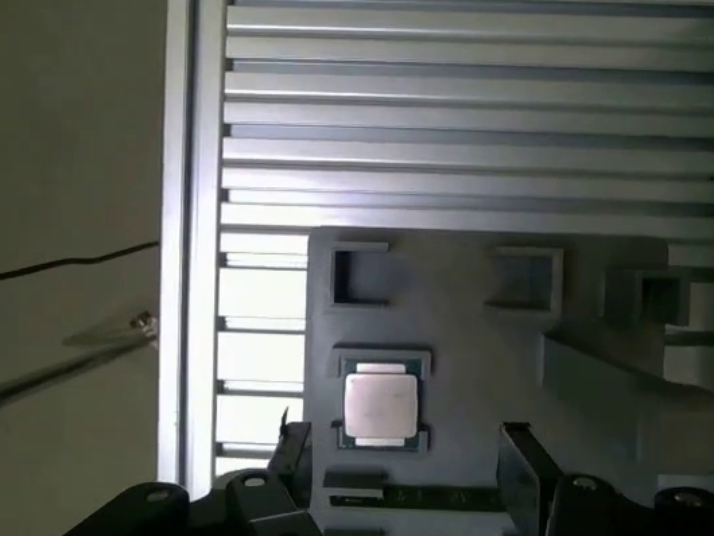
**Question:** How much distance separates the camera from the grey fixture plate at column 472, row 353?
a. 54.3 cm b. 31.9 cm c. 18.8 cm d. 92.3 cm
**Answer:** b.

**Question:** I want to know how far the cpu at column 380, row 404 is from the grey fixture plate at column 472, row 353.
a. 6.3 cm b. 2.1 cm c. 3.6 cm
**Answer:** a.

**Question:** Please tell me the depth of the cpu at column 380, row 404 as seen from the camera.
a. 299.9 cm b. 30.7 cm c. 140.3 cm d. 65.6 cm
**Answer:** b.

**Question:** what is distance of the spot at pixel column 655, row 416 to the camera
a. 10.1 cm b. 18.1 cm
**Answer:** b.

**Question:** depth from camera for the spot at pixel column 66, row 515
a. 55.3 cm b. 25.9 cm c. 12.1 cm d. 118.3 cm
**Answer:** d.

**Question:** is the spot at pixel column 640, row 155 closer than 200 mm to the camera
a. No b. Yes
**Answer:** a.

